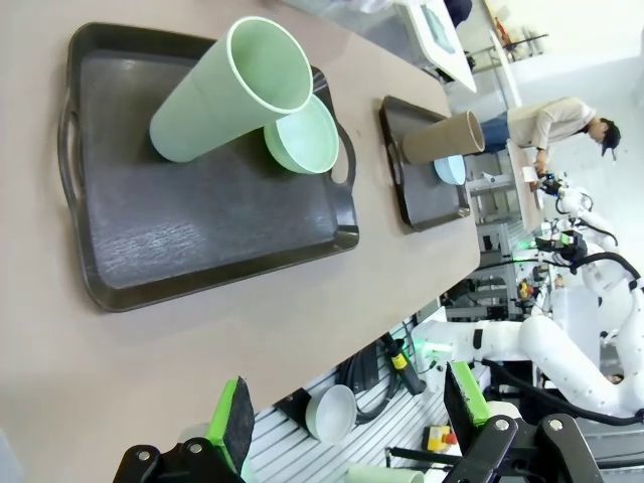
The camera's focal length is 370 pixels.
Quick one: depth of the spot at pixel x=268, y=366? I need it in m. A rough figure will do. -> The distance between the lens and the spot at pixel x=268, y=366 is 0.42 metres.
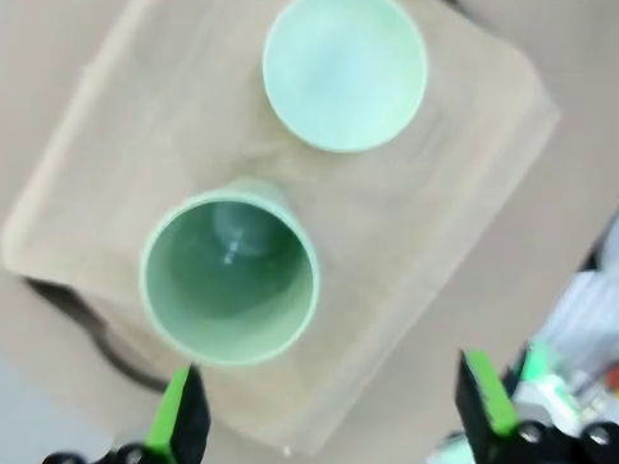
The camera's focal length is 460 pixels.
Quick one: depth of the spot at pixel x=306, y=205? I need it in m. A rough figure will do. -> The distance between the lens and the spot at pixel x=306, y=205 is 0.37 metres.
